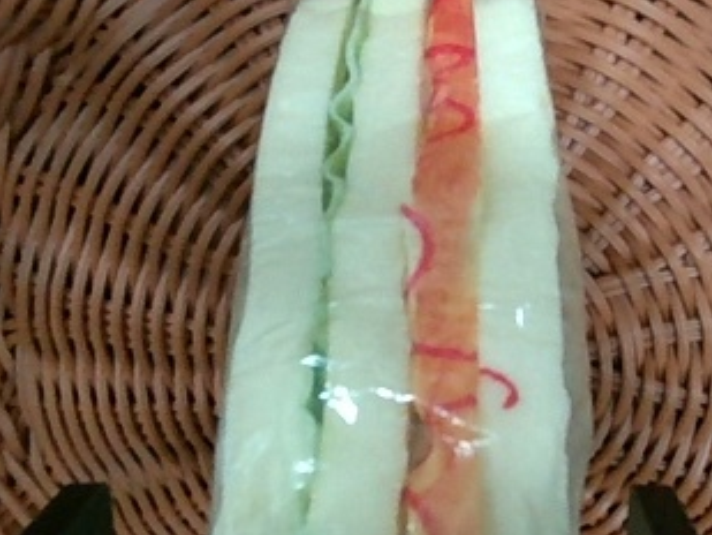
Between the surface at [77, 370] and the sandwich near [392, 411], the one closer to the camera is the sandwich near [392, 411].
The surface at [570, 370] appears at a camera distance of 0.132 m.
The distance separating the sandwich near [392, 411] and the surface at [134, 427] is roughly 0.118 m.
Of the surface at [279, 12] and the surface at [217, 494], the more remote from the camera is the surface at [279, 12].
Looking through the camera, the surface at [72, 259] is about 0.217 m away.
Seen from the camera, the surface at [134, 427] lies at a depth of 0.225 m.
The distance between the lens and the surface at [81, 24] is 0.199 m.
